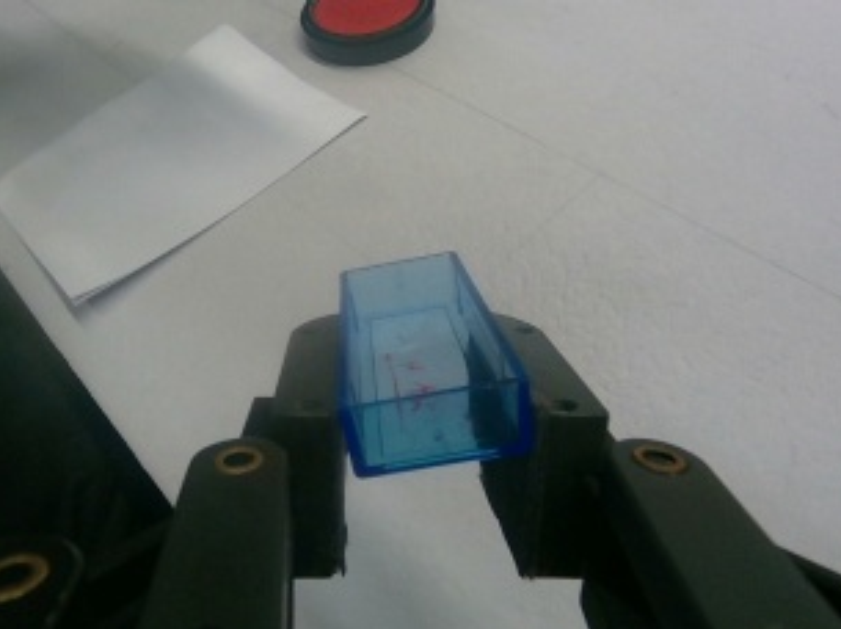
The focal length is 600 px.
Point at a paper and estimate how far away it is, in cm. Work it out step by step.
Location: (202, 136)
Edge pixels: (34, 250), (289, 76)
Span in pixels = √((289 - 34)² + (250 - 76)²) = 309 px
Physical span ≈ 14.6 cm
Depth = focal length × physical span / span in pixels = 600 × 14.6 / 309 = 28.3 cm
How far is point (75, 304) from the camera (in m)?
0.24
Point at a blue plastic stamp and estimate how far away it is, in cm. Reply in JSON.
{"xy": [434, 404], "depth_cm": 7.7}
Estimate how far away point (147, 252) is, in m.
0.25
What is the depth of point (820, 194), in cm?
21.9
